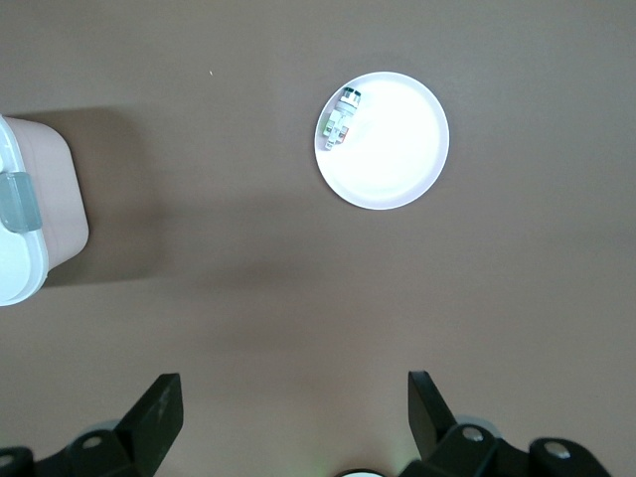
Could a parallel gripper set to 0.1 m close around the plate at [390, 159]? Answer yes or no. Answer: no
